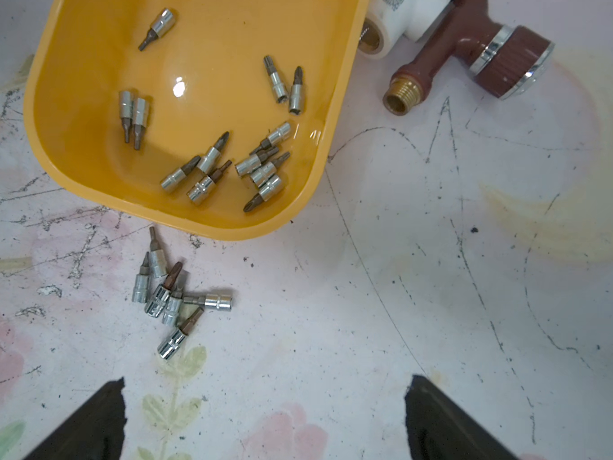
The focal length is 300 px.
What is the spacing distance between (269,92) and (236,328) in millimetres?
163

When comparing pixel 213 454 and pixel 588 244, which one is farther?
pixel 588 244

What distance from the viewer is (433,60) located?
219 millimetres

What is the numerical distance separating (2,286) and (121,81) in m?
0.164

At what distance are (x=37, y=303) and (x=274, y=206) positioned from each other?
0.600 ft

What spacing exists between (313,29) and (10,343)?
307 millimetres

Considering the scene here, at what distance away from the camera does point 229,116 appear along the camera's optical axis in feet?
0.706

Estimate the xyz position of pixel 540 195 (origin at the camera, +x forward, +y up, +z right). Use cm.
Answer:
(25.0, 2.4, 16.8)

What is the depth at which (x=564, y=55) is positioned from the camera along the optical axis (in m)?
0.259

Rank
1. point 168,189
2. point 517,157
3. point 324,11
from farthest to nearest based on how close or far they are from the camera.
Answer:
point 517,157 → point 324,11 → point 168,189

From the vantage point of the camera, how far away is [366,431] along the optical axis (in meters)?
0.222

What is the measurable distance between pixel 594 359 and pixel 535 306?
51 mm

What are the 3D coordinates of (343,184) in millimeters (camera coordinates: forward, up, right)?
(228, 32, 25)

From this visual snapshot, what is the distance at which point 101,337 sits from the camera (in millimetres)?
197

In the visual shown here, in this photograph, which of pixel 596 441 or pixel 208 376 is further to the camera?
pixel 596 441

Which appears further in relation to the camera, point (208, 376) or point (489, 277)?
point (489, 277)

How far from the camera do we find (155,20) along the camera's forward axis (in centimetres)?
20.2

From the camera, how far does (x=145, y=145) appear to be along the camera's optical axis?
205mm

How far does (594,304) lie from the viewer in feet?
0.822

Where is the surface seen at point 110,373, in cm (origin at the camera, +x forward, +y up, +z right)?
(19.7, -9.5, -13.9)

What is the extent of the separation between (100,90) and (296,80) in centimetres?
13.7

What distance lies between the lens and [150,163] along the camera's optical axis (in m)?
0.205

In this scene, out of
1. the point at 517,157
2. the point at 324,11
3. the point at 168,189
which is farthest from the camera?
the point at 517,157
